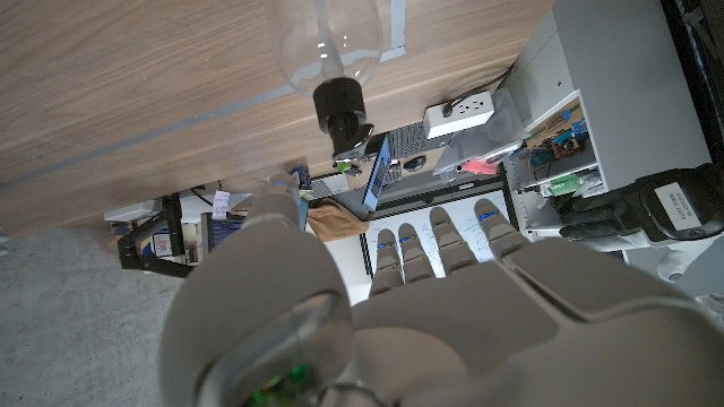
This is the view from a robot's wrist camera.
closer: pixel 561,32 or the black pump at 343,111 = black pump at 343,111
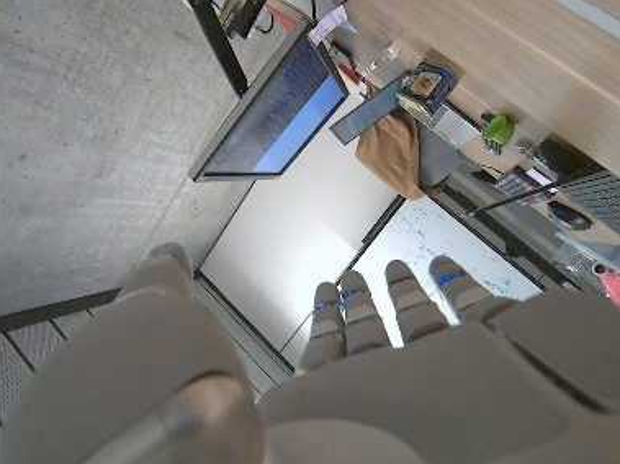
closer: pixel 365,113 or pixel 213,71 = pixel 365,113
